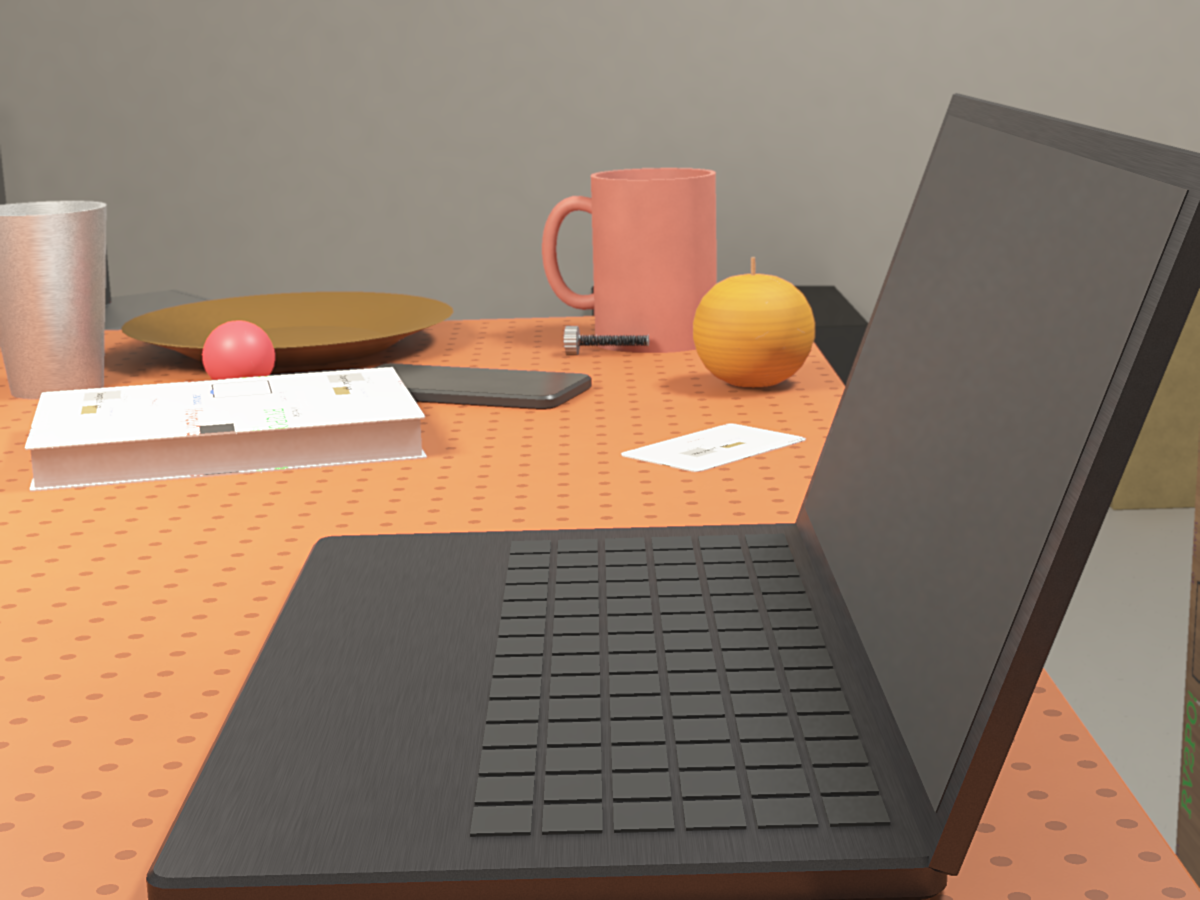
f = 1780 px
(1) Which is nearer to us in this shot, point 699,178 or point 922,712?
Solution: point 922,712
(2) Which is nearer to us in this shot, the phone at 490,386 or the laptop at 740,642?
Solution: the laptop
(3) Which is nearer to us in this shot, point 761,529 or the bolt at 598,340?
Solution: point 761,529
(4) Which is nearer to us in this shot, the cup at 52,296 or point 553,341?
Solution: the cup at 52,296
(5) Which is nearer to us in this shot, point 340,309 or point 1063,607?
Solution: point 1063,607
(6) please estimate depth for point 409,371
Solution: 1092 millimetres
